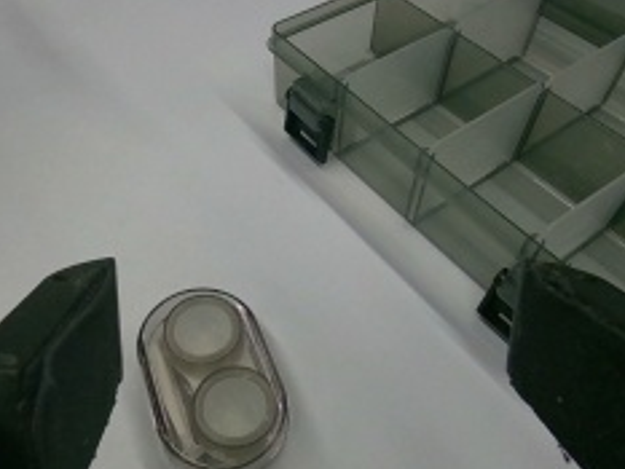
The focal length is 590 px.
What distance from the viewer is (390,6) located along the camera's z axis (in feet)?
0.930

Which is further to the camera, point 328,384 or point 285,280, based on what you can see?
point 285,280

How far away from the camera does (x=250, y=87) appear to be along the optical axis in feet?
0.974

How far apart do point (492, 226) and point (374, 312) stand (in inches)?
2.04

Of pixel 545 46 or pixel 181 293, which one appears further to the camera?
pixel 545 46

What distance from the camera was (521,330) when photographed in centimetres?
9.4

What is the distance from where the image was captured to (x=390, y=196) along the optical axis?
247 millimetres

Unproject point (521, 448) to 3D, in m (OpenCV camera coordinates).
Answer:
(0.067, 0.069, 0.190)

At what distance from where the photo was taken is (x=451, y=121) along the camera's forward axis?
284 mm

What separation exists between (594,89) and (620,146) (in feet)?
0.197

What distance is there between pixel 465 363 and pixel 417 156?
0.076 metres

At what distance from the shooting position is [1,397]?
61 mm

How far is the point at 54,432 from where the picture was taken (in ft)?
0.220

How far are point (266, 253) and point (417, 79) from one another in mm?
106

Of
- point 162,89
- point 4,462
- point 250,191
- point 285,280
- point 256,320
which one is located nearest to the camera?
point 4,462

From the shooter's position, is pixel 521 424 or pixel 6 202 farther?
pixel 6 202

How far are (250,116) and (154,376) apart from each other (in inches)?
5.74

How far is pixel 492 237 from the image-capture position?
0.206m

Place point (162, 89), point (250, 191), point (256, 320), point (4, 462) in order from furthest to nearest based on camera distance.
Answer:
1. point (162, 89)
2. point (250, 191)
3. point (256, 320)
4. point (4, 462)

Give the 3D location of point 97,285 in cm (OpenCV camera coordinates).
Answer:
(-3.2, 0.8, 8.5)

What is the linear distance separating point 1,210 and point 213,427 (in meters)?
0.142

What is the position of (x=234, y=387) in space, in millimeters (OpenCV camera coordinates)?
(-24, 48, 178)

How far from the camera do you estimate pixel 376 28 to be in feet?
0.974
